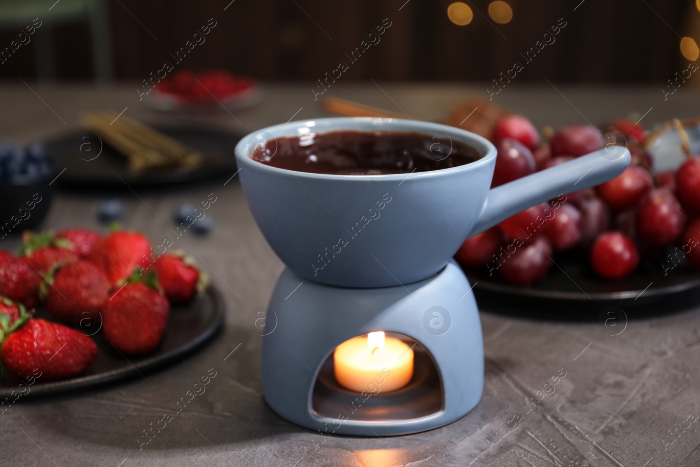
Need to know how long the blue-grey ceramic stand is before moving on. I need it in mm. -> ~109 millimetres
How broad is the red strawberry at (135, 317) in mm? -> ~35 millimetres
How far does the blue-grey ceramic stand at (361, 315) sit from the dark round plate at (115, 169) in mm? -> ~380 millimetres
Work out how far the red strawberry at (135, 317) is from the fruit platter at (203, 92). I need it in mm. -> ~542 millimetres
